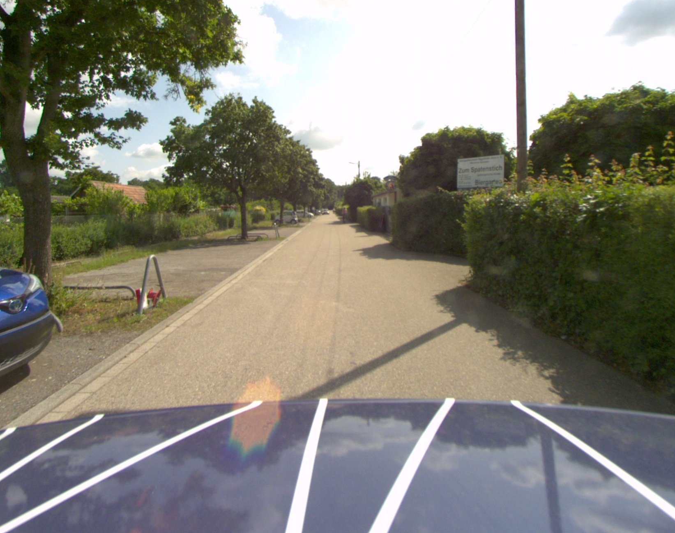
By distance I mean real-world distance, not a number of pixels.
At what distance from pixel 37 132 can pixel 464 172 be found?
1147 centimetres

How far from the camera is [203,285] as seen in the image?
8.71 meters

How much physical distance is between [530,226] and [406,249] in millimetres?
7975

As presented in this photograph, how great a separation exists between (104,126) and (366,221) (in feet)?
73.7

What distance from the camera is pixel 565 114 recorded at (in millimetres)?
10911

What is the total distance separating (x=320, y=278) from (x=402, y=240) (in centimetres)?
523

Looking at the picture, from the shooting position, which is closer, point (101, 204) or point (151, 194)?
point (101, 204)

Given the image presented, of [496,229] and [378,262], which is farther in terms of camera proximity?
[378,262]

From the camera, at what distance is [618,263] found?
148 inches

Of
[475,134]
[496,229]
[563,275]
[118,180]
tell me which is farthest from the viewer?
[118,180]

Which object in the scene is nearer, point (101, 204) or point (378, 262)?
point (378, 262)

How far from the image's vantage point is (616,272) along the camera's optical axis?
3.64 m

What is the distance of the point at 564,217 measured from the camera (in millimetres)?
4623

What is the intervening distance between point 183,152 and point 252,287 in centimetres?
1473

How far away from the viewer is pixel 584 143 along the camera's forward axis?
9.79 meters

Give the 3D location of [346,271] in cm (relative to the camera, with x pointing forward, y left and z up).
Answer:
(1008, -20, -10)

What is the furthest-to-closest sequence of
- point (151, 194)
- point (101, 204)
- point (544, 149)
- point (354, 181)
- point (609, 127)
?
point (354, 181), point (151, 194), point (101, 204), point (544, 149), point (609, 127)

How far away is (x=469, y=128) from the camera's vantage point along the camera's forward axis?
533 inches

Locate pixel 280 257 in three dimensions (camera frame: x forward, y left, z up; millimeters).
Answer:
(13424, 2058, 369)

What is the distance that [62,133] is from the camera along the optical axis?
5253 mm

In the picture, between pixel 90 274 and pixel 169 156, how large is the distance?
10.0 meters

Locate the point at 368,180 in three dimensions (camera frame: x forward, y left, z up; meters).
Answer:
(39.85, -3.27, 9.37)

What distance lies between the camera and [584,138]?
9812 mm
